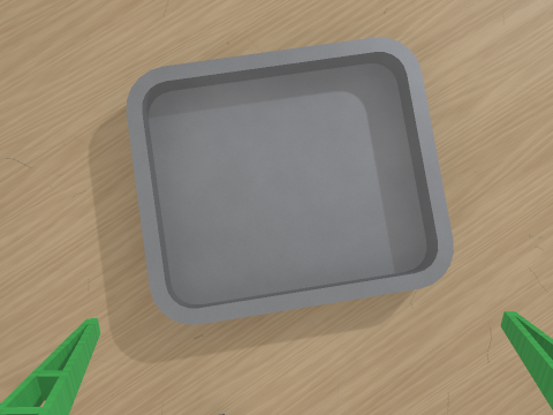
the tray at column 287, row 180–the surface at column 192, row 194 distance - 49 millimetres
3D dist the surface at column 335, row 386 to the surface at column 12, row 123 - 215 millimetres
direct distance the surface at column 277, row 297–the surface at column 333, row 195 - 61 millimetres
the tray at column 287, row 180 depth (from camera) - 246 millimetres
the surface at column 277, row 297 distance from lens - 225 millimetres
